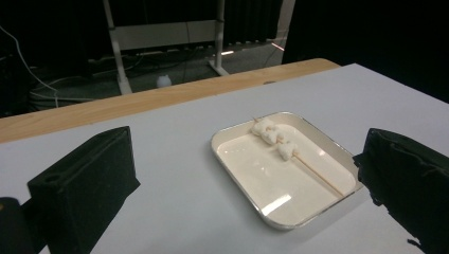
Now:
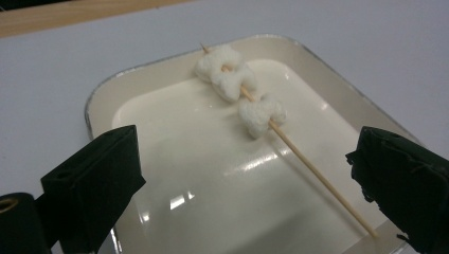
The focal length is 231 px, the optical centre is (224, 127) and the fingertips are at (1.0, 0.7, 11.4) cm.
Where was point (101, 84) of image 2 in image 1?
[213, 135]
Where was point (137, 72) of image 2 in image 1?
[227, 130]
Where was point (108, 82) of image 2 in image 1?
[216, 134]
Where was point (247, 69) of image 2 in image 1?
[278, 129]
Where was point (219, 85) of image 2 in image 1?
[268, 136]
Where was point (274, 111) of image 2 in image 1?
[294, 147]
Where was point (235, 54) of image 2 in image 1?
[271, 122]
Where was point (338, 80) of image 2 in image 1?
[321, 134]
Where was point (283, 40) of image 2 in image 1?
[292, 115]
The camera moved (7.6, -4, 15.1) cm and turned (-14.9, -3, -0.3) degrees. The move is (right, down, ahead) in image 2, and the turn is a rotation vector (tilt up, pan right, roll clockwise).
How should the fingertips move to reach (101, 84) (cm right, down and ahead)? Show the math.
Match in image 1: (213, 135)
Lens distortion: small
Corrected for the turn = (213, 135) rotated by (14.9, 3, 0.3) degrees = (225, 74)
Disparity in x = 225 - 101 = 124 px
Pixels from centre = 225 - 224 = 1 px
Depth = (focal length * move right - pixels from centre * move ahead) / disparity = (231 * 7.6 - 1 * 15.1) / 124 = (1755.6 - 15.1) / 124 = 1740.5 / 124 = 14.0 cm
Right of the camera = (x - centre x) * depth / focal length = (101 - 224) * 14.0 / 231 = -7.5 cm
Down from the camera = (y - centre y) * depth / focal length = (84 - 127) * 14.0 / 231 = -2.6 cm
Offset = (right, down, depth) - fingertips = (-7.5, -2.6, 14.0) - (1.0, 0.7, 11.4) = (-8.5, -3.3, 2.6) cm
Between the fingers? no
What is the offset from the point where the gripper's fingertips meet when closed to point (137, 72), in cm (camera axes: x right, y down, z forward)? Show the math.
Match in image 1: (227, 130)
Lens distortion: small
Corrected for the turn = (227, 130) rotated by (14.9, 3, 0.3) degrees = (240, 69)
Disparity in x = 240 - 137 = 103 px
Pixels from centre = 240 - 224 = 16 px
Depth = (focal length * move right - pixels from centre * move ahead) / disparity = (231 * 7.6 - 16 * 15.1) / 103 = (1755.6 - 241.6) / 103 = 1514 / 103 = 14.7 cm
Right of the camera = (x - centre x) * depth / focal length = (137 - 224) * 14.7 / 231 = -5.5 cm
Down from the camera = (y - centre y) * depth / focal length = (72 - 127) * 14.7 / 231 = -3.5 cm
Offset = (right, down, depth) - fingertips = (-5.5, -3.5, 14.7) - (1.0, 0.7, 11.4) = (-6.5, -4.2, 3.3) cm
Between the fingers? no
